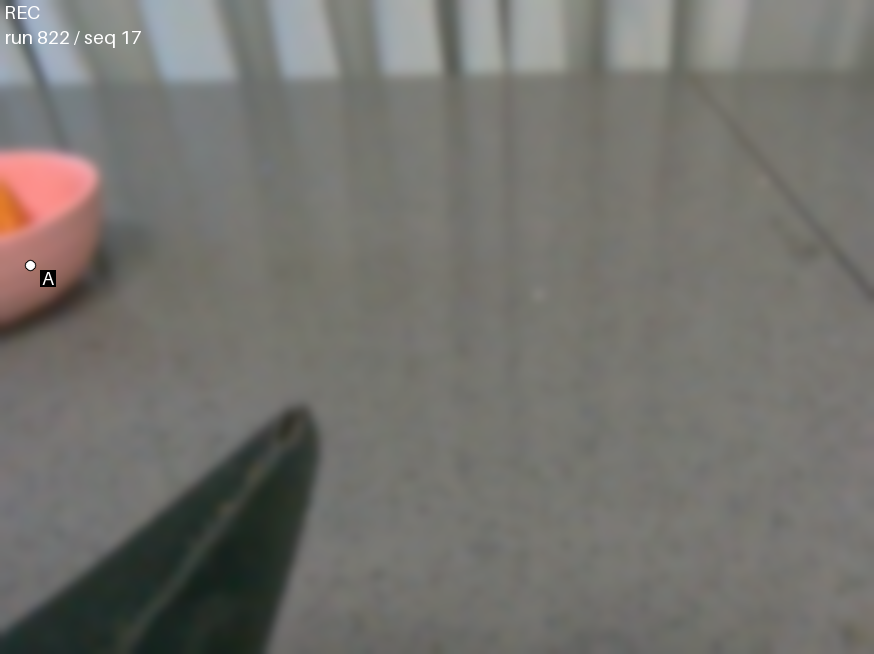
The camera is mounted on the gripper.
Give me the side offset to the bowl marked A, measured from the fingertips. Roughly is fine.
225 mm to the left

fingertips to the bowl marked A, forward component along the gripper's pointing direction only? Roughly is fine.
186 mm

